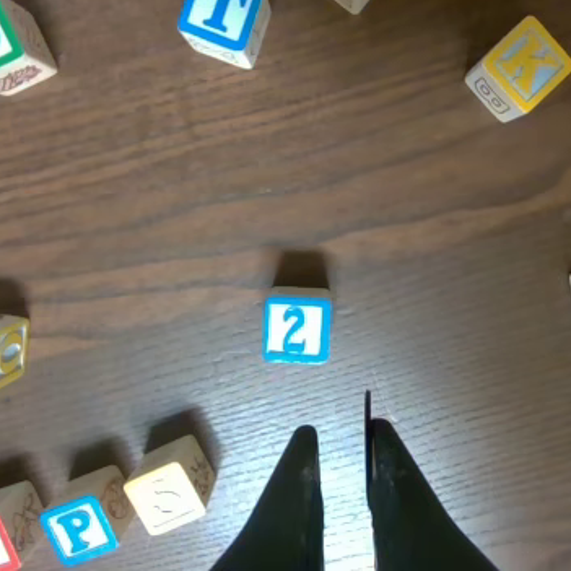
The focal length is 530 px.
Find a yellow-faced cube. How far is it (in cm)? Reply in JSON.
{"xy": [526, 65], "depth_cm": 22.4}
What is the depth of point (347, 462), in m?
0.28
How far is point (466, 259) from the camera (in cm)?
26.6
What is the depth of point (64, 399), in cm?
27.1
